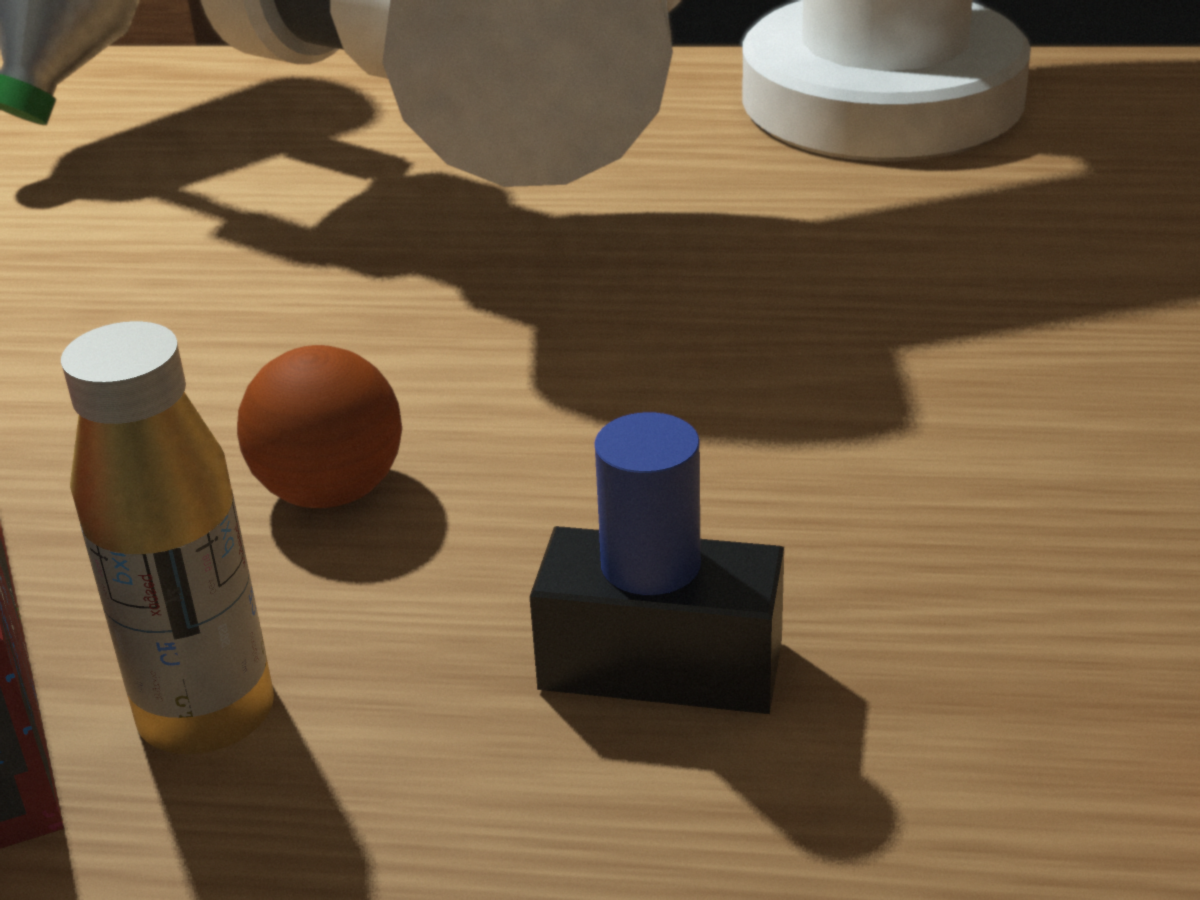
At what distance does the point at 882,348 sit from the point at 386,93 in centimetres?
35.3

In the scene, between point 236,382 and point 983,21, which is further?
point 983,21

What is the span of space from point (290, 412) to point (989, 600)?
236 millimetres

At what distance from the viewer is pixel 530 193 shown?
79.4 cm

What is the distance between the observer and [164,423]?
44.8 cm

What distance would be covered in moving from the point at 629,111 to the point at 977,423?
0.175 m

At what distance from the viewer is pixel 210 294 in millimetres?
728

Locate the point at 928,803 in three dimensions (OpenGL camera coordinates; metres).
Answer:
(0.092, -0.099, -0.474)

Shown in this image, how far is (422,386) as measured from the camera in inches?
26.04

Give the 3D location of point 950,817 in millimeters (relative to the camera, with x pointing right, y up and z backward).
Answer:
(97, -102, -470)

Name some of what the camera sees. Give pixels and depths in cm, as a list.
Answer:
- block (660,634): 49.4 cm
- bottle (164,542): 45.7 cm

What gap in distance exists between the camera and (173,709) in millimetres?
491

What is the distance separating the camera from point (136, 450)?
17.56 inches

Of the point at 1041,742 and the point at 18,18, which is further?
the point at 18,18

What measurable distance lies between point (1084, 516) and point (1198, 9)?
7.645 ft

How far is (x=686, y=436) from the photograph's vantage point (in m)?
0.479

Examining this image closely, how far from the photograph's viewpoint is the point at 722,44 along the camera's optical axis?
2.620m
